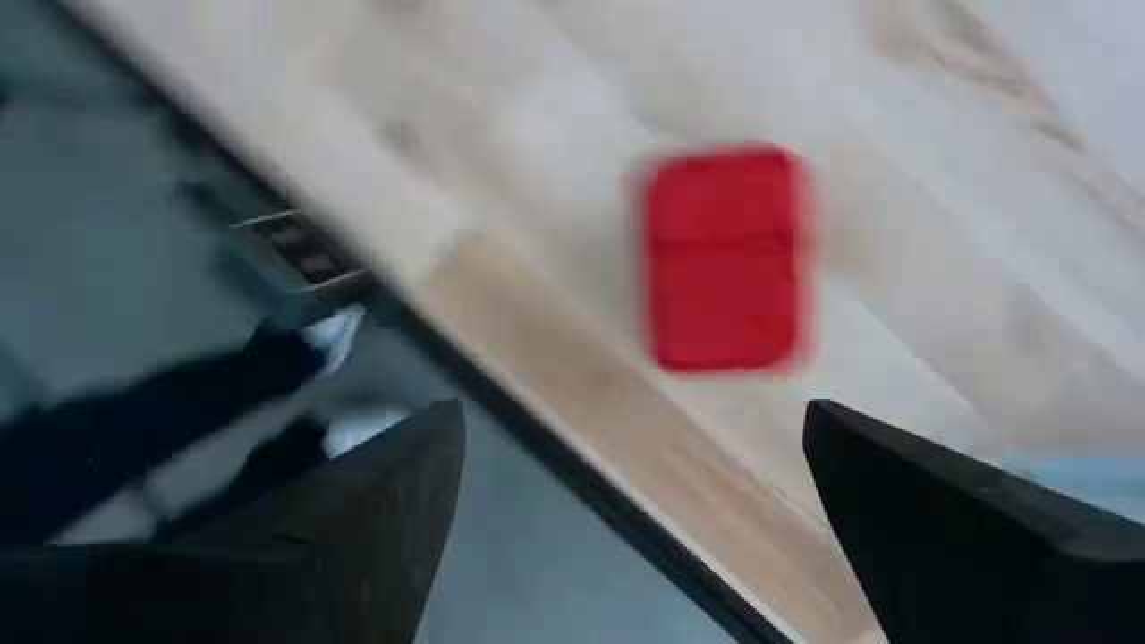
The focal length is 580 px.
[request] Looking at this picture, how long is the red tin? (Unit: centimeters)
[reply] 6.4 centimeters
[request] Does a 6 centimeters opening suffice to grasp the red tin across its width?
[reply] yep
